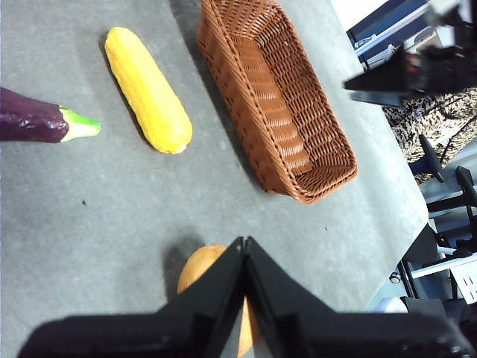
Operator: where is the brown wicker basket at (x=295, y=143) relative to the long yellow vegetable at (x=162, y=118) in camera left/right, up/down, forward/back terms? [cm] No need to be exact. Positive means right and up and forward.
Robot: 15, 0, 20
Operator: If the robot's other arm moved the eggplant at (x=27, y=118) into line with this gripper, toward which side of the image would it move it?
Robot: right
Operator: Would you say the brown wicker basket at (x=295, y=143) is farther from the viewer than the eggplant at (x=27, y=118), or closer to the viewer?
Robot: farther
